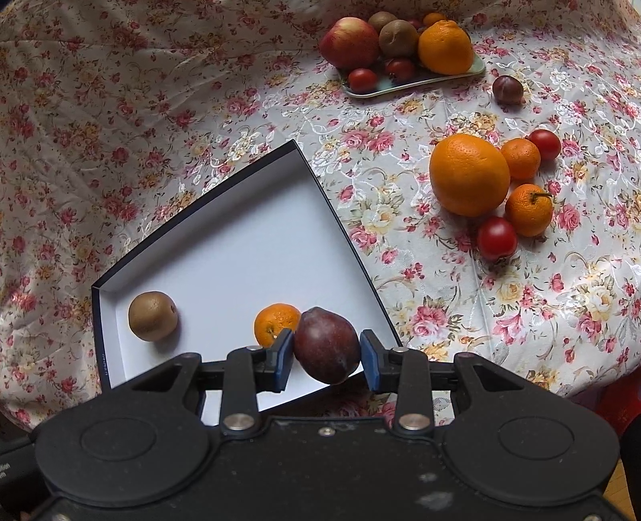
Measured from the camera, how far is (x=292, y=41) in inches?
13.83

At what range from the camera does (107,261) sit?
37.0 centimetres

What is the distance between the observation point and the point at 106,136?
0.310 meters

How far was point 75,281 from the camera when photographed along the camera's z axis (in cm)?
32.8

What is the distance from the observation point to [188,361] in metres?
0.081

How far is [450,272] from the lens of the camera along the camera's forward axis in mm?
228

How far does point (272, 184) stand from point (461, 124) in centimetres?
21.2

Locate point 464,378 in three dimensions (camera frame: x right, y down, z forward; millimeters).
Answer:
(38, 32, 74)

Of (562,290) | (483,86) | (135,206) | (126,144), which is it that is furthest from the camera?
(135,206)

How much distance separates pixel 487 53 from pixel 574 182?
22.2 centimetres

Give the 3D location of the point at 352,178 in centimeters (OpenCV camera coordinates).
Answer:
(2.3, -8.3, 28.4)

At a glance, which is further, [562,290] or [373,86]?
[373,86]

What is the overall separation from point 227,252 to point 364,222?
0.467 feet

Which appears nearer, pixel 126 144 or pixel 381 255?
pixel 381 255

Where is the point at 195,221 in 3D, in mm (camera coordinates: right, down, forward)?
(-146, -46, 303)

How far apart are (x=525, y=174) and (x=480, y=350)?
15.6 cm

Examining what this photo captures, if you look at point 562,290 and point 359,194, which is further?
point 359,194

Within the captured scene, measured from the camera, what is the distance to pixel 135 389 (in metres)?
0.062

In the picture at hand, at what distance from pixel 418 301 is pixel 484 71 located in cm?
30.1

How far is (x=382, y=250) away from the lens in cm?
25.2

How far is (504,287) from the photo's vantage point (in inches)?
8.27

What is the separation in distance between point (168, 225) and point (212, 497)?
308mm

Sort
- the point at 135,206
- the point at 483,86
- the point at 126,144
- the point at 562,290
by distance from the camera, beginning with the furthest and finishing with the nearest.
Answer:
1. the point at 135,206
2. the point at 126,144
3. the point at 483,86
4. the point at 562,290
